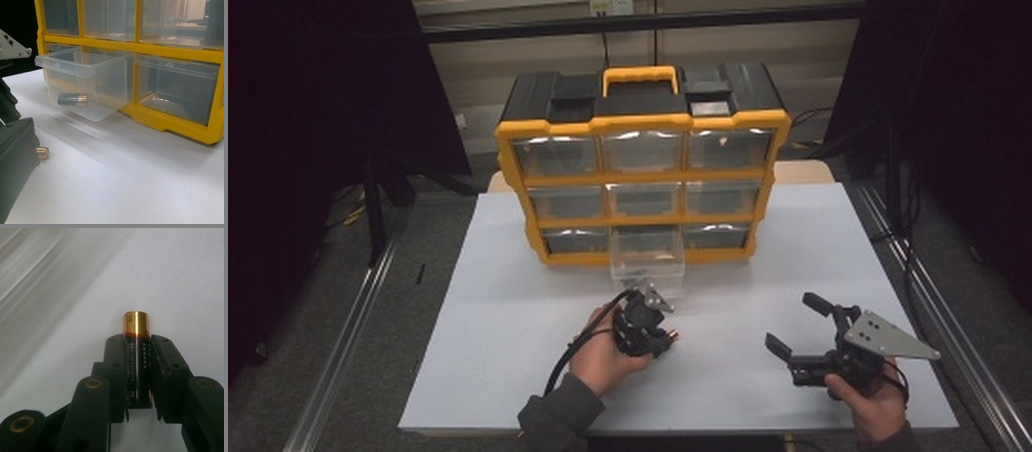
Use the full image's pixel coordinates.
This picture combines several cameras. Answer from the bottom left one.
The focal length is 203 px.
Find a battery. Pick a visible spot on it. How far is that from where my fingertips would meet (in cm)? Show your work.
Where the fingertips would meet: at (134, 353), depth: about 11.4 cm
Battery: at (136, 354), depth: about 9.1 cm
Forward = object depth - fingertip depth = 9.1 - 11.4 = -2.3 cm
Right of the fingertips: about -0.1 cm
Down from the fingertips: about -0.1 cm
Distance = sqrt(forward^2 + right^2 + down^2) = sqrt((-2.3)^2 + (-0.1)^2 + (-0.1)^2) = 2.3 cm
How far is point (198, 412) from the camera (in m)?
0.060
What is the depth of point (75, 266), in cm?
12.9
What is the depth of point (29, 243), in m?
0.130
